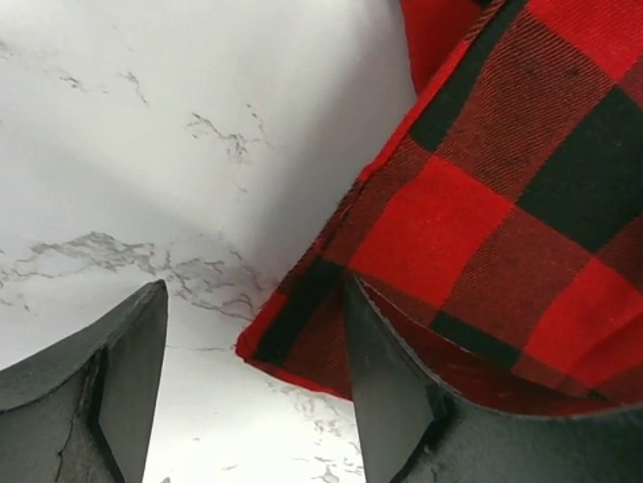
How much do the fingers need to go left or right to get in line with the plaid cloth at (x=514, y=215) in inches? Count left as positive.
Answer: -3.1
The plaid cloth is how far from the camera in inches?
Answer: 6.1
